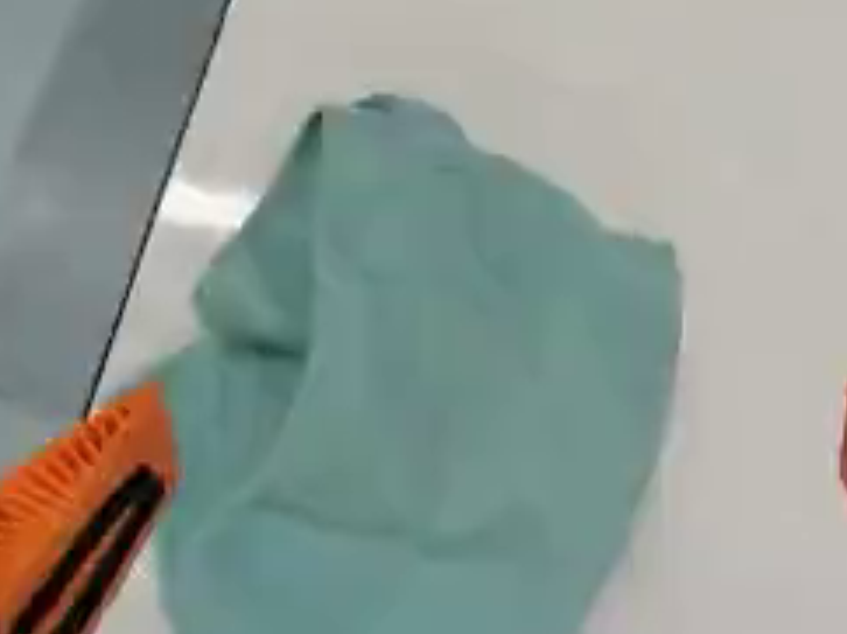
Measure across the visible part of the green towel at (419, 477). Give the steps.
Physical size ≈ 17.5 cm
Edges: (179, 353), (605, 574)
Size in the image = √((605 − 179)² + (574 − 353)²) = 480 px
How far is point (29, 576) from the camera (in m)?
0.127
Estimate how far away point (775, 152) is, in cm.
35.5
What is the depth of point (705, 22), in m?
0.374
